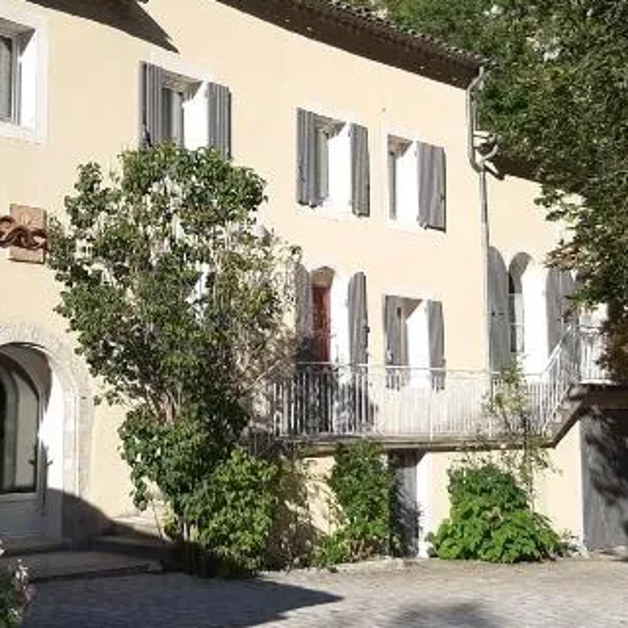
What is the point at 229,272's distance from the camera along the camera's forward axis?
516 inches

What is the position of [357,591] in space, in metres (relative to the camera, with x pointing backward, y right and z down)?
(-13.09, 0.44, 2.89)

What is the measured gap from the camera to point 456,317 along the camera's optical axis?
64.1 feet

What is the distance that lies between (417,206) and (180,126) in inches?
184

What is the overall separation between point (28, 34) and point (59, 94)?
773mm

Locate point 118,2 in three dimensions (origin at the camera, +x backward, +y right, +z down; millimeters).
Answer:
(-14424, -2351, -3743)

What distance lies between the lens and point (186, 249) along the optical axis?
42.2 ft

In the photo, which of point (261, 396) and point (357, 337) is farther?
point (357, 337)

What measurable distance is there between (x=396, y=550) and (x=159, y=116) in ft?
21.5

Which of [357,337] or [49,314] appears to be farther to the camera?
[357,337]

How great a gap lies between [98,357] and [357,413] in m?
4.25

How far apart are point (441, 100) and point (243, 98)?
15.1 feet

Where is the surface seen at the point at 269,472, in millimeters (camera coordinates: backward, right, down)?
(-13662, -502, 1740)

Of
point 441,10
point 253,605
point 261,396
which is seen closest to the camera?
point 253,605

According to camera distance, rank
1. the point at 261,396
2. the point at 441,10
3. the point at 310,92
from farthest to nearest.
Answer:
1. the point at 441,10
2. the point at 310,92
3. the point at 261,396

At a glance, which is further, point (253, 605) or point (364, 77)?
point (364, 77)

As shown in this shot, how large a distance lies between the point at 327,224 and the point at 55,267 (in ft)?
17.7

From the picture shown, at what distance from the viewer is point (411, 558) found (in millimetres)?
16906

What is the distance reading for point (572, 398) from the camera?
1901cm

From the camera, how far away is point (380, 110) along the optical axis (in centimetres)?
1855

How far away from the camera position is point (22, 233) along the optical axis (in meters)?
5.46

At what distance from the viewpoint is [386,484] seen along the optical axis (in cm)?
1570

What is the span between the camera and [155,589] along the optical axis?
39.4 ft
